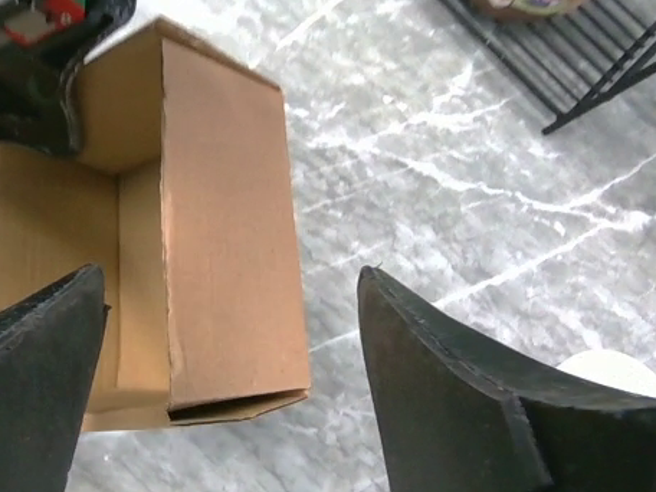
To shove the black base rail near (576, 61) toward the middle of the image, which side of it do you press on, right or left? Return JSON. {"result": "right"}
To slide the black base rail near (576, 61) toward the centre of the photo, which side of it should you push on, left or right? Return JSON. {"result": "right"}
